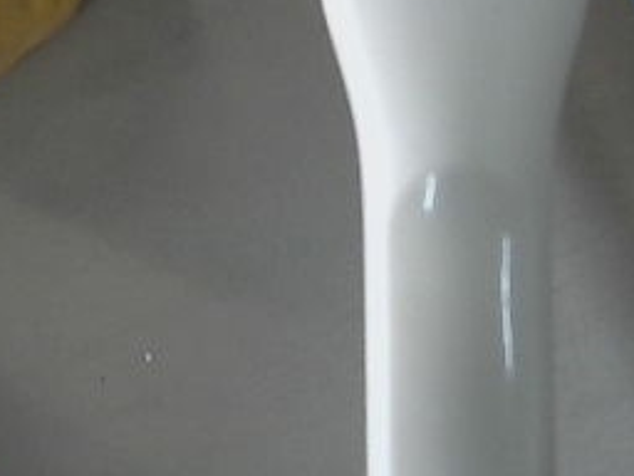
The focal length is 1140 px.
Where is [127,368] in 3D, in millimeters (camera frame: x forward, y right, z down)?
(296, -48, 33)

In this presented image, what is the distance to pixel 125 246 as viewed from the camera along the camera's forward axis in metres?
0.287

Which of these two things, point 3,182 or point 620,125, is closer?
point 620,125

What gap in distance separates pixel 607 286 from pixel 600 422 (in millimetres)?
33

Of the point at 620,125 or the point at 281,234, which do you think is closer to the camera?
the point at 620,125

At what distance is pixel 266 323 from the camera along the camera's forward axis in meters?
0.281

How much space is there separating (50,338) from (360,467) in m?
0.086

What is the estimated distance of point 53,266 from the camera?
11.61 inches

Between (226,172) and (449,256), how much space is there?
14.0 cm

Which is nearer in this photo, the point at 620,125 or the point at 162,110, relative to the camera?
the point at 620,125

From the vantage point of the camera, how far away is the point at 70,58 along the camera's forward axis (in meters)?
0.277

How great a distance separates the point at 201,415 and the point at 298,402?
2.6cm

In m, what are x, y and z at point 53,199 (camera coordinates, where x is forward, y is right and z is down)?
(0.289, -0.066, -0.010)

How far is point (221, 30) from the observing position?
0.866ft

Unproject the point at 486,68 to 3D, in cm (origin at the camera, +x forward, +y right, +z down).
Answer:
(13.8, 2.1, -2.1)

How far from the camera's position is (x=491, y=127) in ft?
0.456

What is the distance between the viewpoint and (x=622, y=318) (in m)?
0.255

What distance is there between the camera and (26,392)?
1.010ft

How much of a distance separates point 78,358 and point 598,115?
0.478ft

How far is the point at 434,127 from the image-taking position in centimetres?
13.9

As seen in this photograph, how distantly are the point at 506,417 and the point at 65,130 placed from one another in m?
0.174
